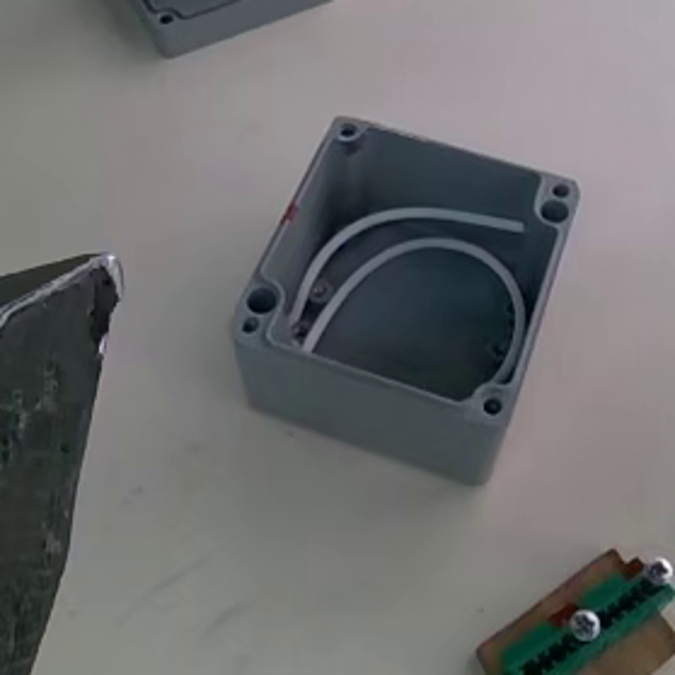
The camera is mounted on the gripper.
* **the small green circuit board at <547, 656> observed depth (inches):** 9
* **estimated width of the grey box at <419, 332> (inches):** 3
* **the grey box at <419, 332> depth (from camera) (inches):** 11
